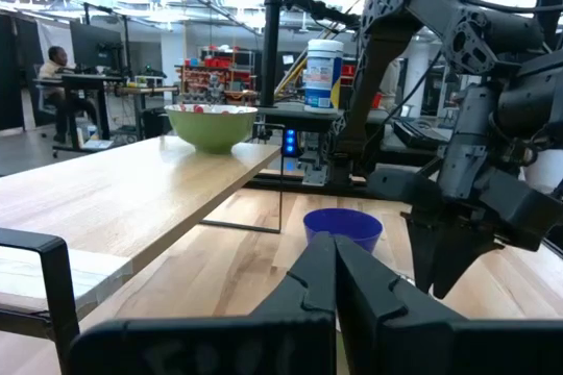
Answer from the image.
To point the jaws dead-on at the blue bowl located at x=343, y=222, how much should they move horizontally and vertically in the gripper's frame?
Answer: Go 4.7 cm right and 17.4 cm down.
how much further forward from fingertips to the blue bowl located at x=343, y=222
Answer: 39.4 cm or so.
